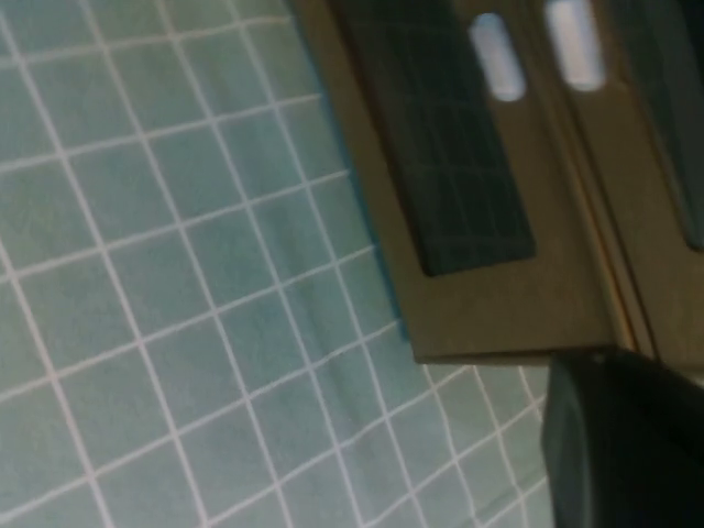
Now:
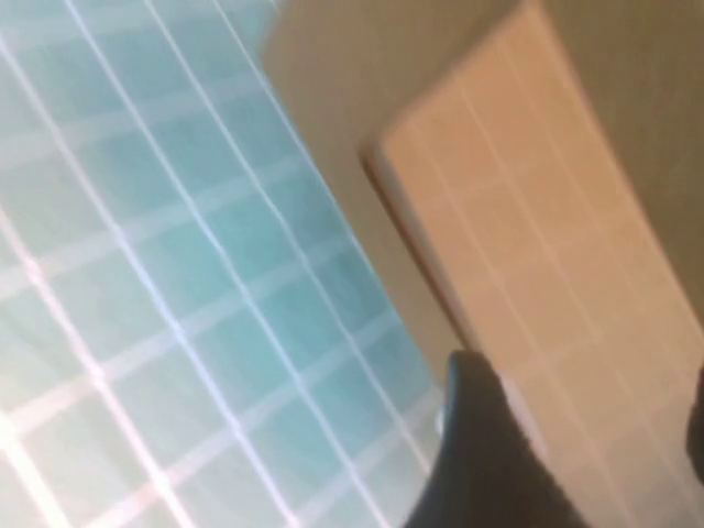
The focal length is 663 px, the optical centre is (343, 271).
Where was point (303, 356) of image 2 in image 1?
[76, 138]
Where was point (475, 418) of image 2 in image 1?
on the gripper
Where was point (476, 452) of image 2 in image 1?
on the gripper
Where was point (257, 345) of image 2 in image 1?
[23, 114]
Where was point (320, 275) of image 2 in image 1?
[121, 64]
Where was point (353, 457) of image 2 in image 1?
[112, 246]
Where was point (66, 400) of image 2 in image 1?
out of view
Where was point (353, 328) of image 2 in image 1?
[148, 125]
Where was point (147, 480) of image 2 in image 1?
out of view
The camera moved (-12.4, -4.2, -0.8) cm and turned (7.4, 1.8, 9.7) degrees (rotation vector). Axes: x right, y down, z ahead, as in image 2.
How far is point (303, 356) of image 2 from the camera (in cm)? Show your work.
Match in image 1: (76, 138)
Lens distortion: small
Corrected for the turn = (76, 138) rotated by (-7.4, -1.8, -9.7) degrees = (44, 272)
Shift in x = 44 - 303 = -259 px
Pixels from centre = 44 - 343 = -299 px
Depth = (focal length * move right - pixels from centre * move ahead) / shift = (663 * (-12.4) - (-299) * (-0.8)) / (-259) = (-8221.2 - 239.2) / (-259) = -8460.4 / (-259) = 32.7 cm
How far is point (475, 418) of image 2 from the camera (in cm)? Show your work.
Match in image 1: it moves with the camera, so can't triangulate
Estimated depth: about 9.1 cm
